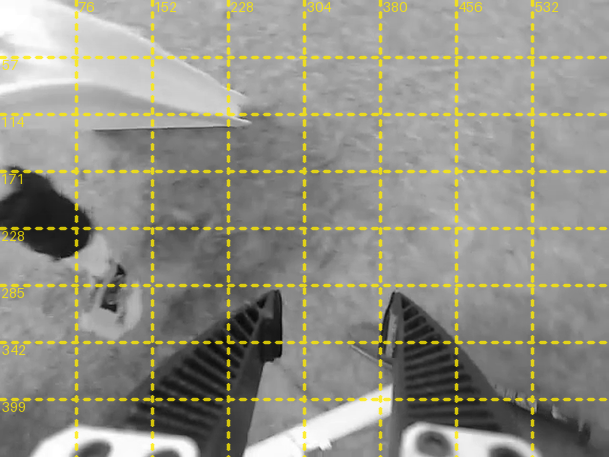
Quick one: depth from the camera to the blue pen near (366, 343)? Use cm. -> about 21.6cm
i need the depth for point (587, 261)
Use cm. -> about 22.4cm
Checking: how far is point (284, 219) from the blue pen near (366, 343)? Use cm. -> about 8.4cm
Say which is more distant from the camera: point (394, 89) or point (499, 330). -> point (394, 89)
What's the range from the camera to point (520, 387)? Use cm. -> about 20.4cm
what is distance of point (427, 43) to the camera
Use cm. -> about 29.8cm
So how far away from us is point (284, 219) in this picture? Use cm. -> about 25.1cm
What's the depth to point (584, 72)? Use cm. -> about 27.7cm
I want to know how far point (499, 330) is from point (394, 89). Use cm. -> about 16.3cm
